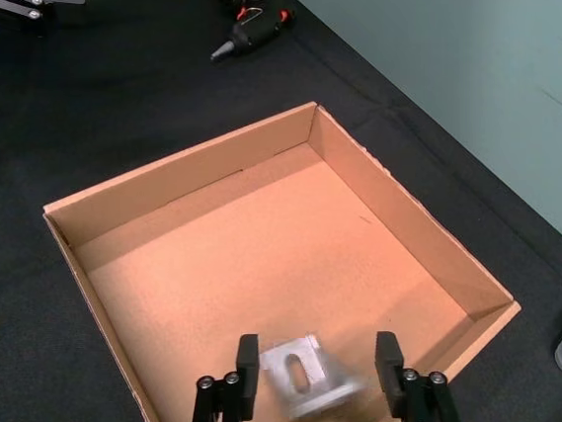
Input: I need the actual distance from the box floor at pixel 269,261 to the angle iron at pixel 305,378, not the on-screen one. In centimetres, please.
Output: 7.7 cm
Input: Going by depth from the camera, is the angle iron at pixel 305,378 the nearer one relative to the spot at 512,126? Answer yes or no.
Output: Yes
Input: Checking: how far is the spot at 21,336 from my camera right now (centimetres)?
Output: 21.5 cm
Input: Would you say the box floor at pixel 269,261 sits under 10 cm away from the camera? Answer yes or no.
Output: No
